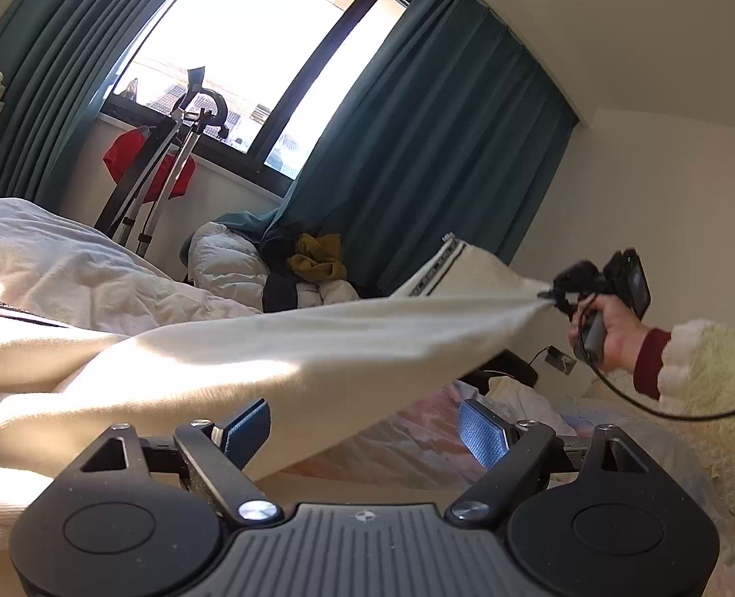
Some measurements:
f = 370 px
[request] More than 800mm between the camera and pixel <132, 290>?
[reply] no
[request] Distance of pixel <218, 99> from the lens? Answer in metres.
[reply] 0.960m
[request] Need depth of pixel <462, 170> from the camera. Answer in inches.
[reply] 71.7in
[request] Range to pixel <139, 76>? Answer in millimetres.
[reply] 1155mm
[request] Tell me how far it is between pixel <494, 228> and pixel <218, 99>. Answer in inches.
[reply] 63.9in
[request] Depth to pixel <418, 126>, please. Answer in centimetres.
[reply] 161.3cm
